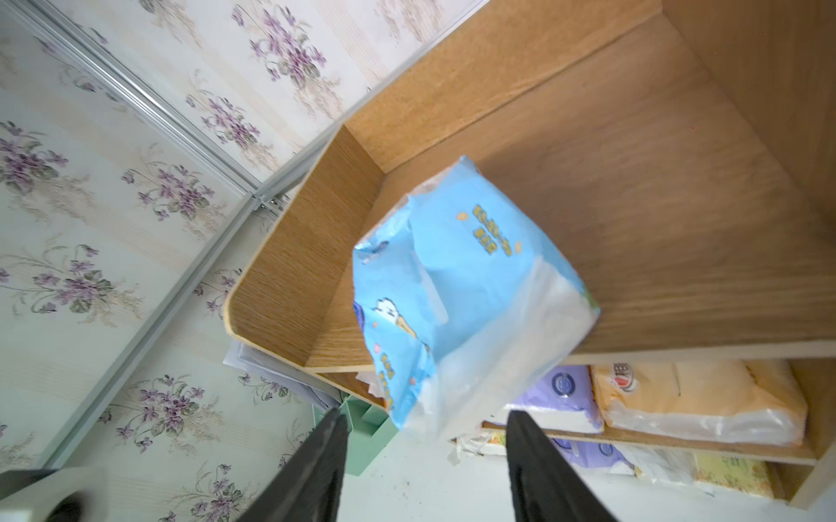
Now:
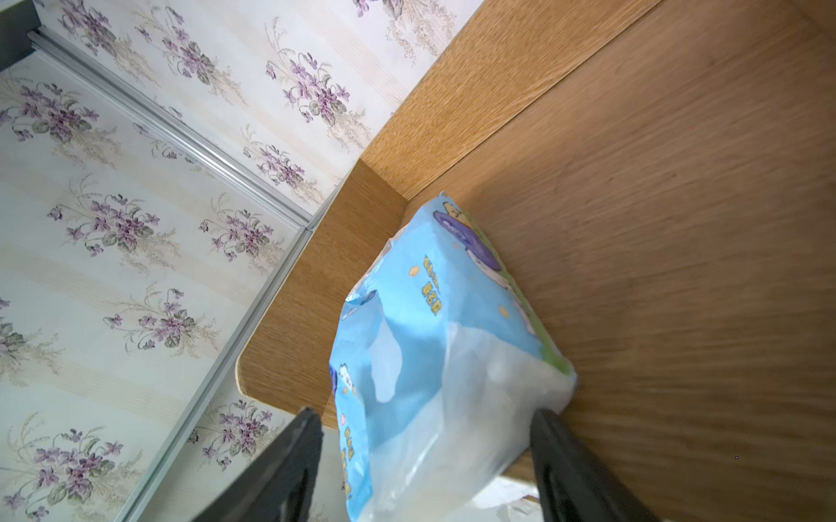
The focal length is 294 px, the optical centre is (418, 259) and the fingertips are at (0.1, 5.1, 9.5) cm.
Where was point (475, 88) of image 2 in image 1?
[466, 77]
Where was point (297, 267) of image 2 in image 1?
[284, 218]
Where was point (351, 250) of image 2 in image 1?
[334, 211]
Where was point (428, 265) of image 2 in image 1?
[479, 213]
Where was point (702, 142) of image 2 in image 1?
[645, 138]
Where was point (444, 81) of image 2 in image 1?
[441, 64]
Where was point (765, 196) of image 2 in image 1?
[682, 172]
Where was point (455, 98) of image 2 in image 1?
[448, 82]
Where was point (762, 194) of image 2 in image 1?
[680, 171]
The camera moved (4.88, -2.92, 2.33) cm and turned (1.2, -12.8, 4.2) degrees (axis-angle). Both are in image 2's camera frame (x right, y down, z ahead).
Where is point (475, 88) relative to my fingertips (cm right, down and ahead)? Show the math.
In image 1: (466, 77)
Lens distortion: small
Without the rotation = (466, 77) rotated by (-1.2, 12.8, -4.2) degrees = (522, 69)
Disparity in x = 522 - 475 = 47 px
Pixels from centre = 522 - 418 = 104 px
Depth = (focal length · move right - pixels from centre · move ahead) / disparity = (294 · 4.88 - 104 · 2.33) / 47 = (1434.72 - 242.32) / 47 = 1192.4 / 47 = 25.4 cm
Right of the camera ≈ 4.8 cm
Down from the camera ≈ -13.9 cm
Offset = (right, down, depth) - fingertips = (4.8, -13.9, 25.4) - (0.1, 5.1, 9.5) = (4.7, -19.0, 15.9) cm
Would closing now pinch that exact spot? no
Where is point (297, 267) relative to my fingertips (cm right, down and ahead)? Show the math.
In image 1: (284, 218)
Lens distortion: small
Without the rotation = (284, 218) rotated by (-1.2, 12.8, -4.2) degrees = (355, 234)
Disparity in x = 355 - 297 = 58 px
Pixels from centre = 355 - 418 = -63 px
Depth = (focal length · move right - pixels from centre · move ahead) / disparity = (294 · 4.88 - (-63) · 2.33) / 58 = (1434.72 - (-146.79)) / 58 = 1581.51 / 58 = 27.3 cm
Right of the camera = (x - centre x) · depth / focal length = (297 - 418) · 27.3 / 294 = -11.2 cm
Down from the camera = (y - centre y) · depth / focal length = (267 - 259) · 27.3 / 294 = 0.7 cm
Offset = (right, down, depth) - fingertips = (-11.2, 0.7, 27.3) - (0.1, 5.1, 9.5) = (-11.3, -4.4, 17.8) cm
Would closing now pinch that exact spot? no
